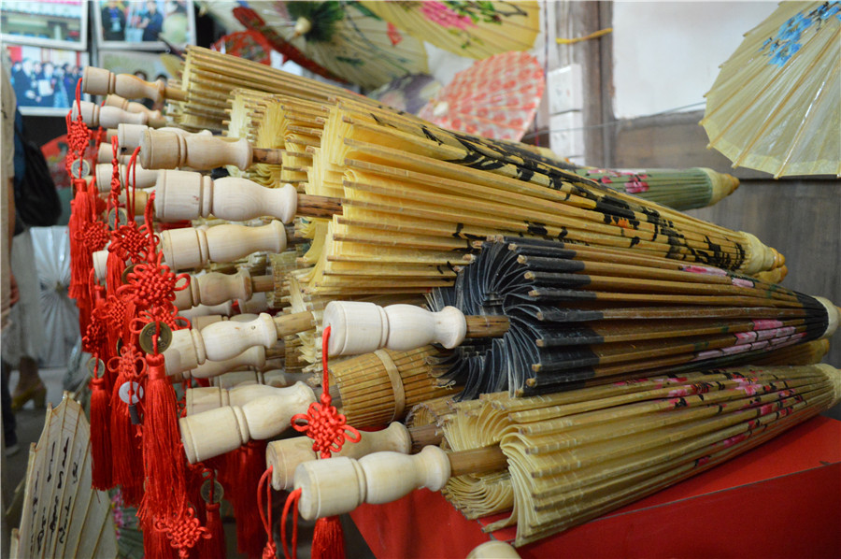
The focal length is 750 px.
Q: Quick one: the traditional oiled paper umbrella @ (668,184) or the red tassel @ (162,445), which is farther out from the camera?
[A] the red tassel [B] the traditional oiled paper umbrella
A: B
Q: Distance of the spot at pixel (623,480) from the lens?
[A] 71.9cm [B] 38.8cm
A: A
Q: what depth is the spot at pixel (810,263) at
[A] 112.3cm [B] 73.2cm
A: A
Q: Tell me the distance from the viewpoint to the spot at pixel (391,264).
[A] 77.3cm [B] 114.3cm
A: A
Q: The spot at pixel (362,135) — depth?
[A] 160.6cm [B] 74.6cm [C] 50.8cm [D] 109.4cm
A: B
